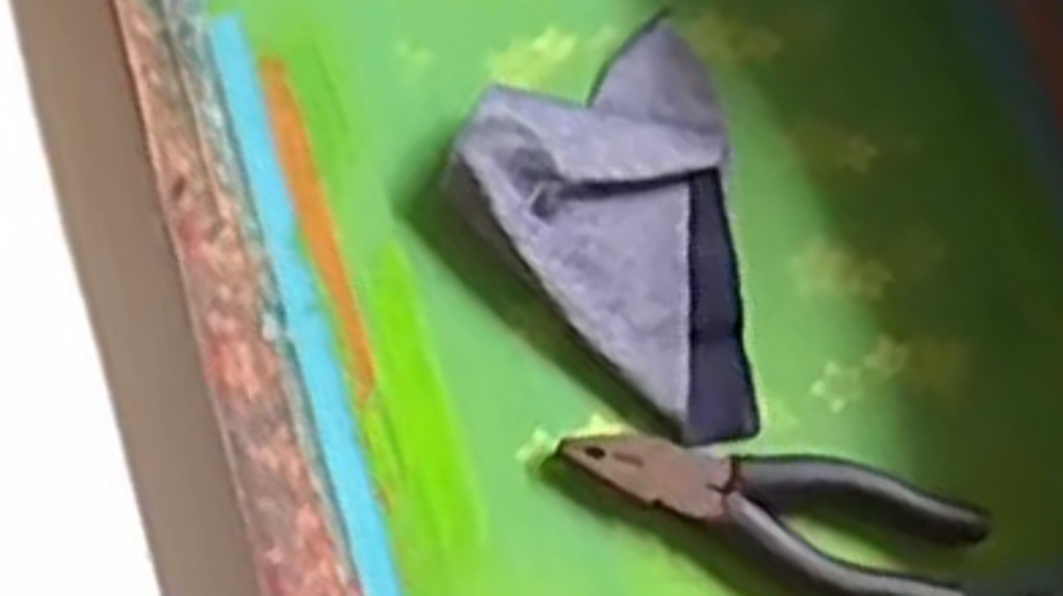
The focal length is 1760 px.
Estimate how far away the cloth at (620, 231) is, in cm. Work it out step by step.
Endpoints: (601, 72), (756, 435)
Physical size ≈ 14.4 cm
Size in pixels = √((756 - 601)² + (435 - 72)²) = 395 px
Distance from the camera = focal length · physical size / size in pixels = 1760 · 14.4 / 395 = 64.2 cm
